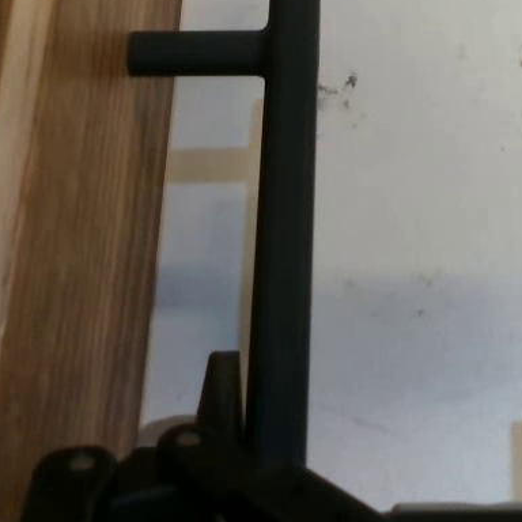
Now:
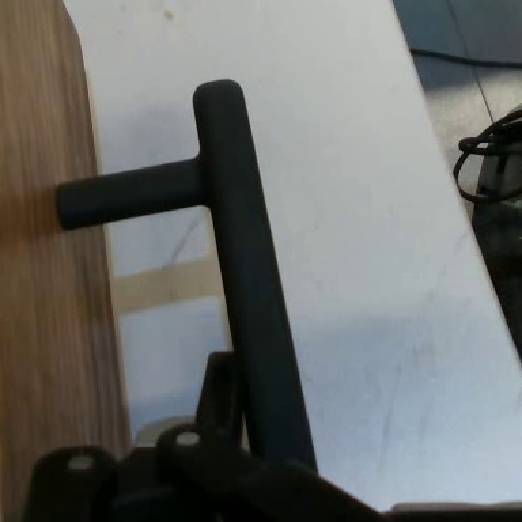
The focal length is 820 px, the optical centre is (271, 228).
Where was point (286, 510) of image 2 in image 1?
on the gripper
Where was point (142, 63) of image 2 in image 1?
out of view
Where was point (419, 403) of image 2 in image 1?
out of view
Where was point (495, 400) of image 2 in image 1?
out of view
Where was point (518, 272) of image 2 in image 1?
out of view
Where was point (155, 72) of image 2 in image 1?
out of view
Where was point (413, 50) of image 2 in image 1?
out of view
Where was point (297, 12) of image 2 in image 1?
out of view
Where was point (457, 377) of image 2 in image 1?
out of view
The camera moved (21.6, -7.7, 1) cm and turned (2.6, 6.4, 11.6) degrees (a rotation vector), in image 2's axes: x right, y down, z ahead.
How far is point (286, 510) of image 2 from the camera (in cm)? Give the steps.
Match in image 1: it moves with the camera, so can't triangulate
Depth by eye: about 10.4 cm
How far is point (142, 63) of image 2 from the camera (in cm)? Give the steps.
Match in image 1: out of view, so can't triangulate
Depth by eye: about 31.8 cm
